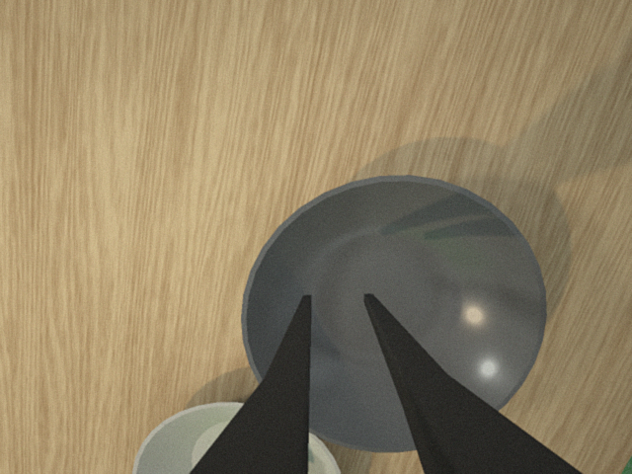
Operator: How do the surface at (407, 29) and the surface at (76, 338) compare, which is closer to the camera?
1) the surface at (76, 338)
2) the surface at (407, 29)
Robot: 2) the surface at (407, 29)
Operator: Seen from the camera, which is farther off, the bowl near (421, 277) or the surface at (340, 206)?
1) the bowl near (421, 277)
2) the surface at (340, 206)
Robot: 1) the bowl near (421, 277)
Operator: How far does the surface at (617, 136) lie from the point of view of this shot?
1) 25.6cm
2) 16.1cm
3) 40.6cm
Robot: 2) 16.1cm
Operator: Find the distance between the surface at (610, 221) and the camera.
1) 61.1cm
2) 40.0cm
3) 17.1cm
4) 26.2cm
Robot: 3) 17.1cm
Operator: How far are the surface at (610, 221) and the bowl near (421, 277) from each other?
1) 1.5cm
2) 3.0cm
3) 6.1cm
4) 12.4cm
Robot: 4) 12.4cm
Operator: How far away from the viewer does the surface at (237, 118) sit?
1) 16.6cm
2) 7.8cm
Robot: 1) 16.6cm
